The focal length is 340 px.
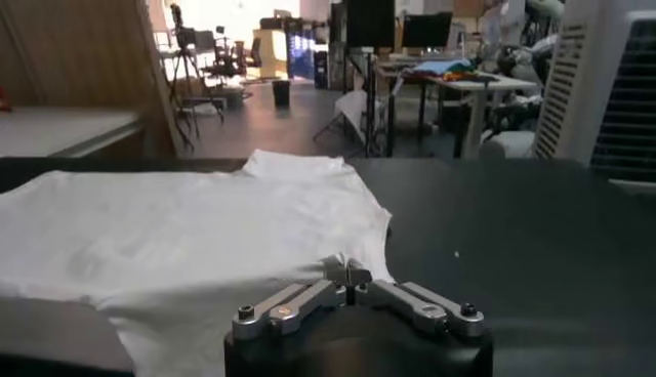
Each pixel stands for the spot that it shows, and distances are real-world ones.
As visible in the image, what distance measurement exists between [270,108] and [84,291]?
492.9 centimetres

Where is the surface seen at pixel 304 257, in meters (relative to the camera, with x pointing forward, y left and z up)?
(0.359, 0.026, -0.067)

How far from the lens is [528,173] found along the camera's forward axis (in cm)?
58.8

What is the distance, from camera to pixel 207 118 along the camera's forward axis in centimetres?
448.2

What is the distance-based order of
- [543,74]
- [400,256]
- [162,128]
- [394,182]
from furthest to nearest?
[543,74] > [162,128] > [394,182] > [400,256]

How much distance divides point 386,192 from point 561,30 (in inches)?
44.94

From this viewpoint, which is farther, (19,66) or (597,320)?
(19,66)

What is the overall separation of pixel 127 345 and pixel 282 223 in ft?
0.686

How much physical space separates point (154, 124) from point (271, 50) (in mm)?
5699

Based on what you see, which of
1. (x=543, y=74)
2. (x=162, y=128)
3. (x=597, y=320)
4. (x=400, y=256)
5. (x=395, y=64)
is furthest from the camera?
(x=395, y=64)

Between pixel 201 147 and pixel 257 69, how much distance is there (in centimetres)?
344.8

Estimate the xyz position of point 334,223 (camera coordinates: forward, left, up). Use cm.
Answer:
(42.6, -0.6, -3.7)

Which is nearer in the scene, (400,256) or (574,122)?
(400,256)

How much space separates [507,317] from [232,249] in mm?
285

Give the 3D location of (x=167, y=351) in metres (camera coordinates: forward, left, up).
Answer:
(0.271, 0.131, -0.128)

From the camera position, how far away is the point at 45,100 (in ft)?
4.567

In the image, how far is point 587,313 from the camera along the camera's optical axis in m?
0.303

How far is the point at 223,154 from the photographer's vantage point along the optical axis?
321.2 cm

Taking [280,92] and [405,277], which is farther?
[280,92]

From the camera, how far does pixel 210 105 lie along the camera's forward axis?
4.909 meters

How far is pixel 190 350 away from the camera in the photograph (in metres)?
0.273

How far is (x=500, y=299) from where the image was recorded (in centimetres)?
32.2

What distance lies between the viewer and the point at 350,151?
3.195 meters
